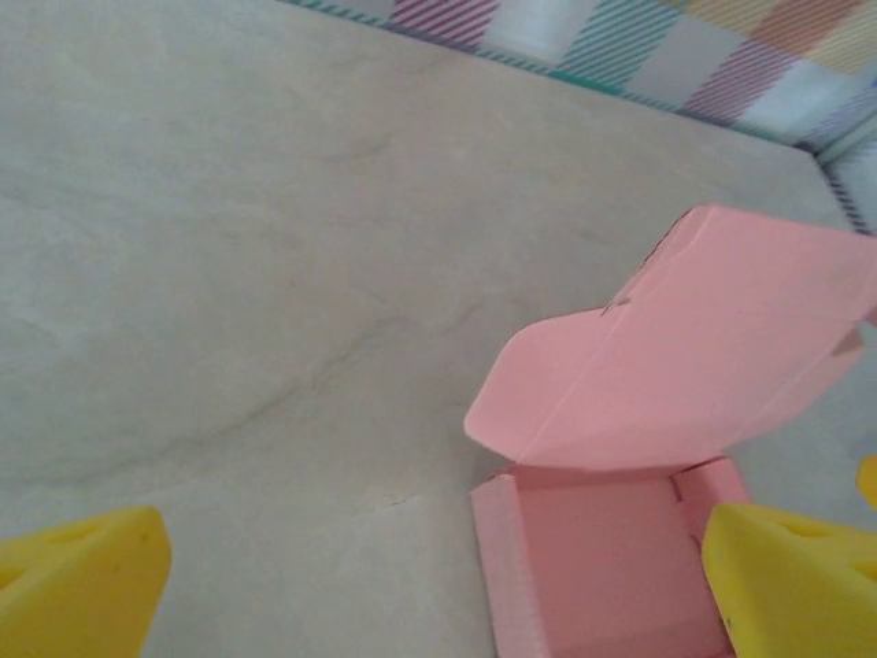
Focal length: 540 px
Starting at the middle of the photo, does the path to the lid seen at x=729, y=332 head away from or towards the right border? -> towards
If we cropped this photo down to only its right half, would the part of the paper box seen at x=613, y=405 still be in it? -> yes
